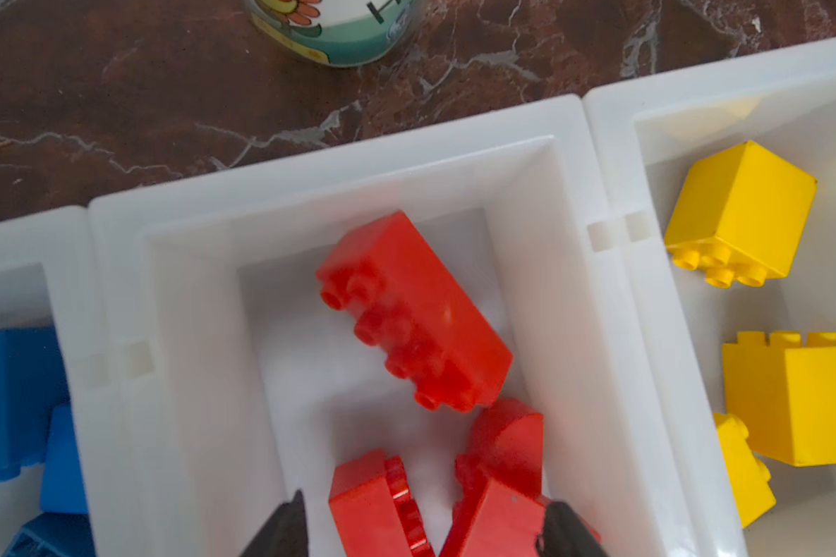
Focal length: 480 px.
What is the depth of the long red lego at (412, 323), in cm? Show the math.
Real size ≈ 2.9 cm
Edges: (381, 348), (460, 288)
Size in the image = √((460 − 381)² + (348 − 288)²) = 99 px
Depth = focal length × real size ÷ size in the image = 480 × 2.9 ÷ 99 = 14.1 cm
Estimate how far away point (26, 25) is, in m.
0.18
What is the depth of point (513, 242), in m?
0.17
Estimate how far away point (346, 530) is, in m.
0.15
